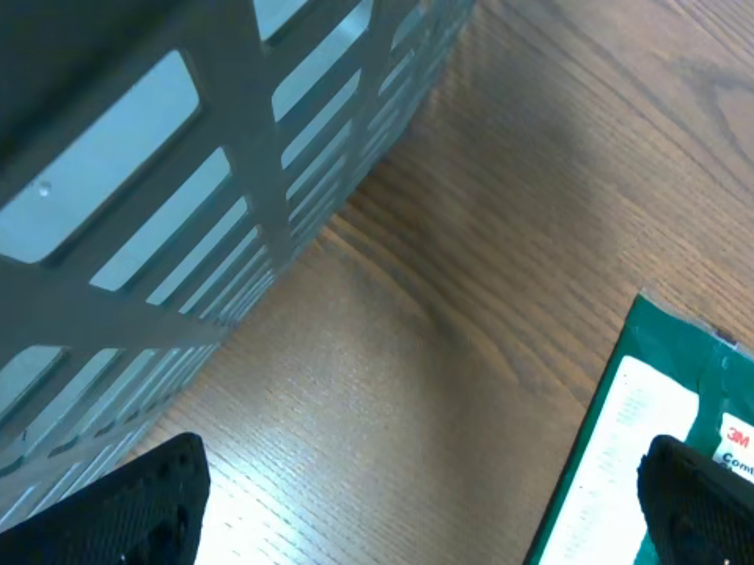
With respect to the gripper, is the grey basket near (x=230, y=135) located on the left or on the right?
left

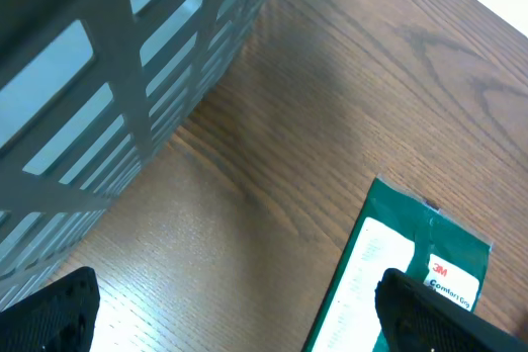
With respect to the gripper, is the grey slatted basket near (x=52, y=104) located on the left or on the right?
left

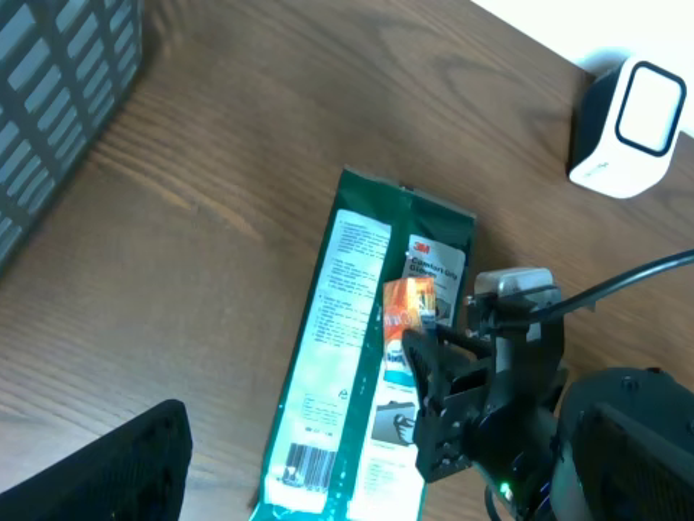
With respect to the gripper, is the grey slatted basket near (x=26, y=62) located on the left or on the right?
left

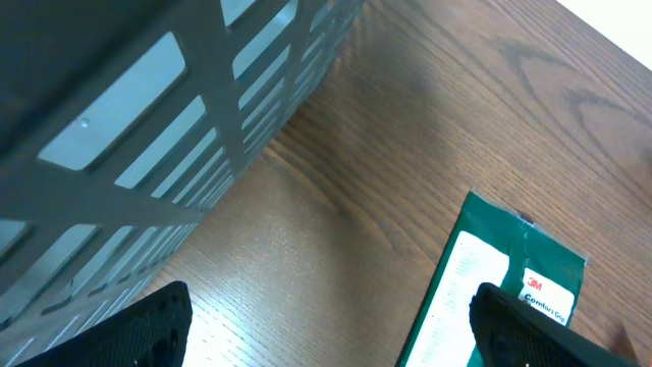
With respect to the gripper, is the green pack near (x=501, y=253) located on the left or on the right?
right

